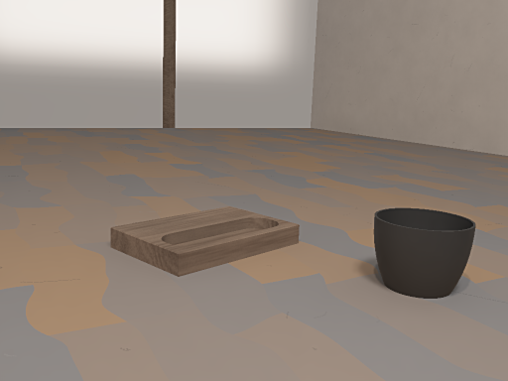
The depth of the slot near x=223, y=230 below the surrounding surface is 0.3in.
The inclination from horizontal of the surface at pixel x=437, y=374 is 0°.
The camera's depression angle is 11°.
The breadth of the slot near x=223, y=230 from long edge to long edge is 1.0in.
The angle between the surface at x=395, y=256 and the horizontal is 80°.
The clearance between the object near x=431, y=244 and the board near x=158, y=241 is 2.5in.
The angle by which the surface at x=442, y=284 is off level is 71°.
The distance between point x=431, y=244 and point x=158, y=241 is 5.4in.
